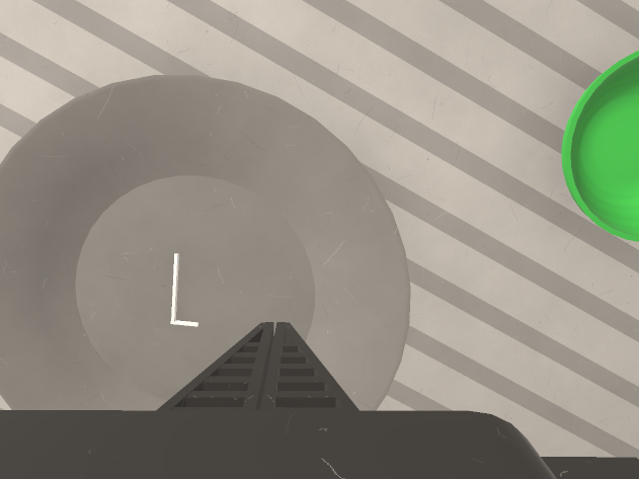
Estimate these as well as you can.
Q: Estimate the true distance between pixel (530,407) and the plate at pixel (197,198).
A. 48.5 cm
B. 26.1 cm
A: B
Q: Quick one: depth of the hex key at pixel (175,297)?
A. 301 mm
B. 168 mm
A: A
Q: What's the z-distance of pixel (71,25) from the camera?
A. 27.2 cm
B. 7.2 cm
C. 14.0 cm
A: A
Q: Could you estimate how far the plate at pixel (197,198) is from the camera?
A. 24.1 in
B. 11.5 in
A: B
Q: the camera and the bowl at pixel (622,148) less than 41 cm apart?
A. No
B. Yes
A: B
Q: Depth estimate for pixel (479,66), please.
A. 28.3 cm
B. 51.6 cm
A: A
